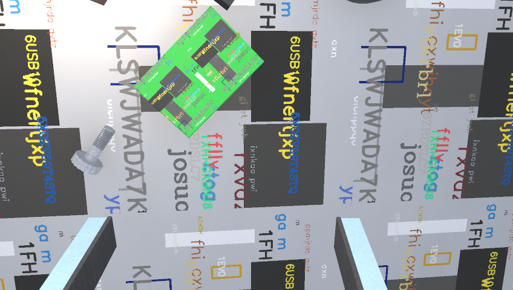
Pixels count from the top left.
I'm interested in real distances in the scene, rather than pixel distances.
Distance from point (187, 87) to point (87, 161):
12 centimeters
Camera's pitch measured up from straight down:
15°
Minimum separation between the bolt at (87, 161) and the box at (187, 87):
5 centimeters
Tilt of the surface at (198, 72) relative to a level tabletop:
0°
